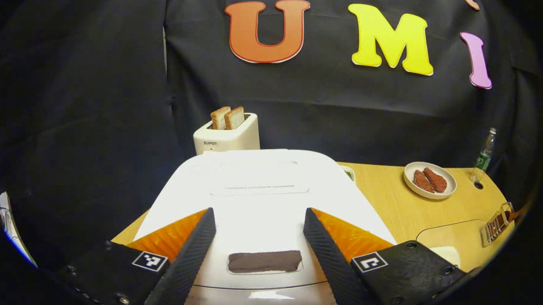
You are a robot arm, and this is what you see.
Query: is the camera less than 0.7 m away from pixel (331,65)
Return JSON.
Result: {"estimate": true}
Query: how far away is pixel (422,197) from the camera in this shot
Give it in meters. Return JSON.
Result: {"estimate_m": 0.376}
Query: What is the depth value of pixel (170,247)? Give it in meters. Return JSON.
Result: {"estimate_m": 0.090}
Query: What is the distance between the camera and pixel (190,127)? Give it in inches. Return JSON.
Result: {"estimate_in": 28.6}
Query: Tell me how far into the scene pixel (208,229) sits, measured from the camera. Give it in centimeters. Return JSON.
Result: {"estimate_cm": 13.3}
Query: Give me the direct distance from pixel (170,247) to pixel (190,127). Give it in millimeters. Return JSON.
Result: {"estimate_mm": 712}
